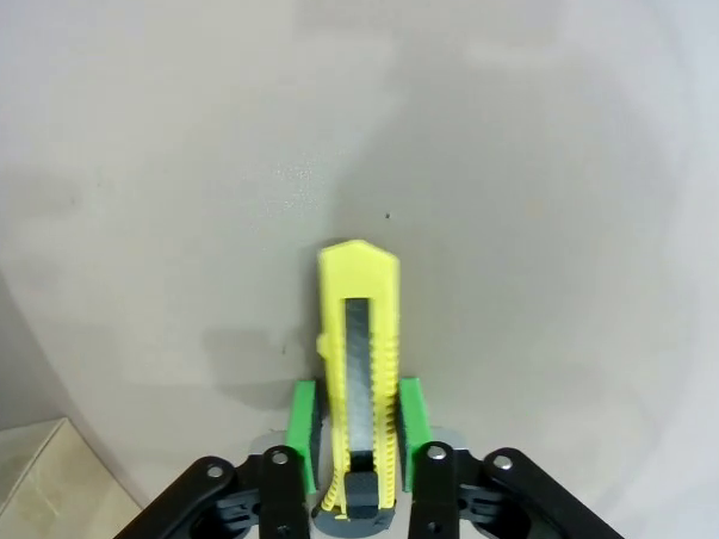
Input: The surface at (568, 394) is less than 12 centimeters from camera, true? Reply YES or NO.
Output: NO
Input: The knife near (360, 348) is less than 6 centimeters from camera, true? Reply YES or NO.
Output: NO
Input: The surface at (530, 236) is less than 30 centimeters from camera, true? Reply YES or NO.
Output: YES
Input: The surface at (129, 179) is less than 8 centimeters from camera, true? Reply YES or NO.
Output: NO
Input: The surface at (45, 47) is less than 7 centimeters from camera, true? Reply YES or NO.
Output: NO
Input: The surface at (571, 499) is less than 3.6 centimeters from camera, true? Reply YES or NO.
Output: NO
